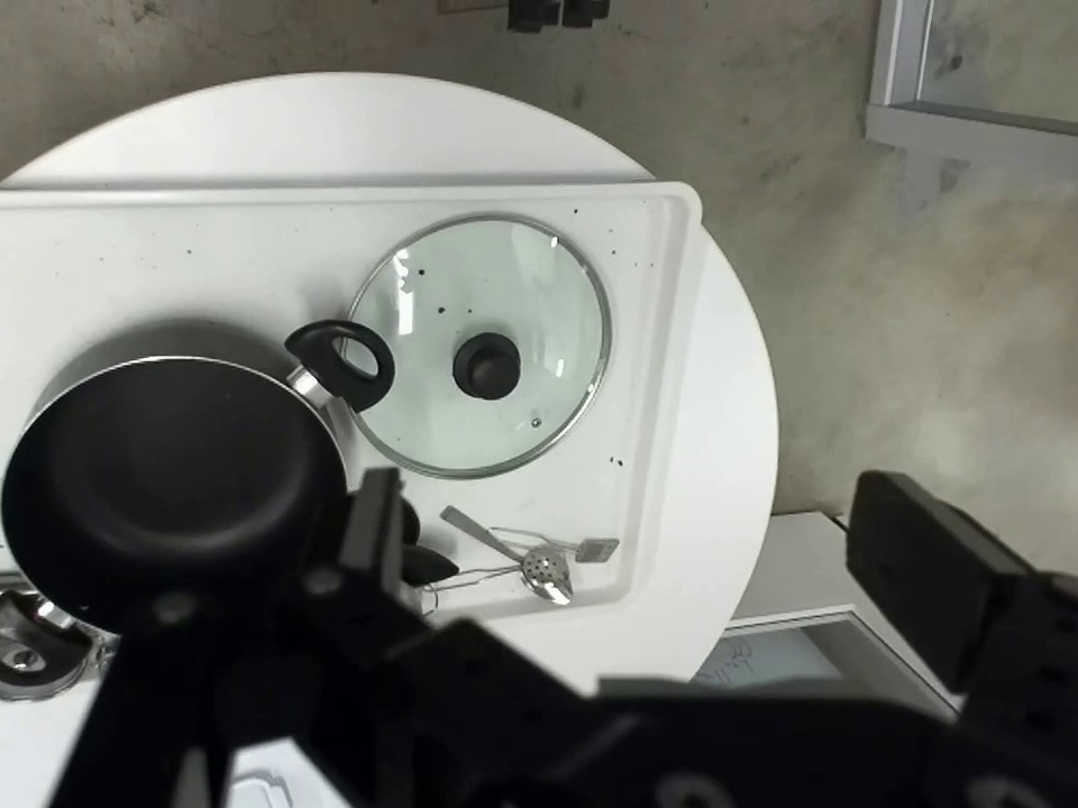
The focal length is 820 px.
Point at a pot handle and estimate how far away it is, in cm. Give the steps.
Position in the image: (358, 385)
Endpoints: (314, 323), (384, 394)
Size in pixels = √((384 − 314)² + (394 − 323)²) = 100 px
Actual size ≈ 7.2 cm
Depth = focal length × actual size ÷ size in pixels = 820 × 7.2 ÷ 100 = 59.0 cm
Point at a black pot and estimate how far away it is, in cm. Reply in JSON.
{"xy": [174, 480], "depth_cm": 71.3}
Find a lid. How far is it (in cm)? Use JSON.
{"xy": [483, 299], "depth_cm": 71.8}
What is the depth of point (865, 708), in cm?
9.6
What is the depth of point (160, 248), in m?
0.635
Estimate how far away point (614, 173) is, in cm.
69.4
